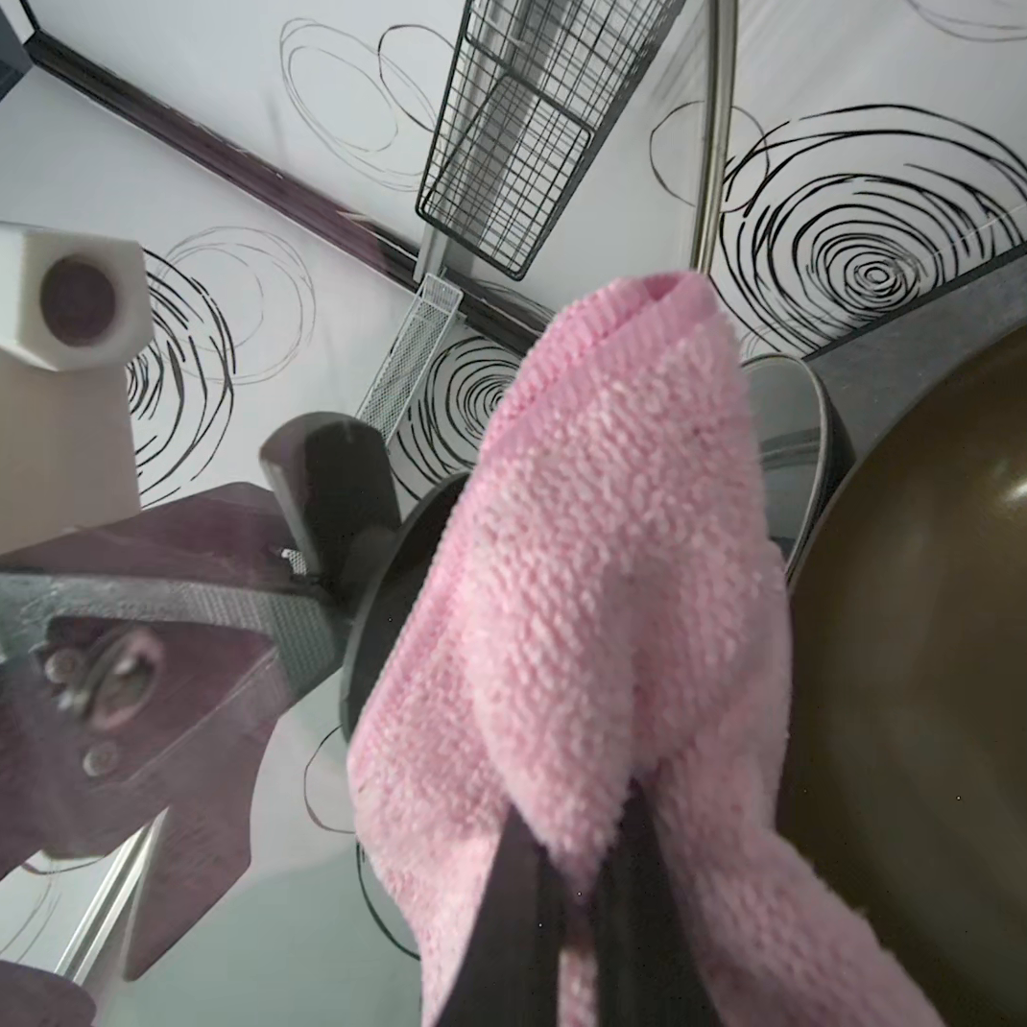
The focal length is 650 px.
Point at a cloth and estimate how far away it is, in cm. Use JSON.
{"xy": [602, 554], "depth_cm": 8.4}
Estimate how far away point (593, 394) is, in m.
0.089
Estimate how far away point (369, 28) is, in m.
0.597
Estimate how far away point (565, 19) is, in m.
0.469
